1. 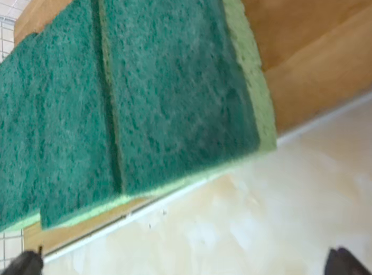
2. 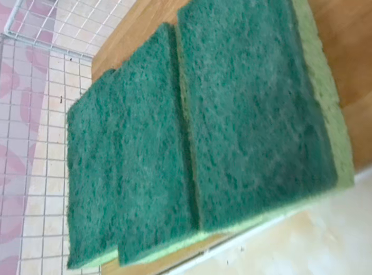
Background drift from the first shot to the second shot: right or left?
right
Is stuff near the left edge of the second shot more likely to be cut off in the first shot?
yes
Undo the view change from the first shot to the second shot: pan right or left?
right
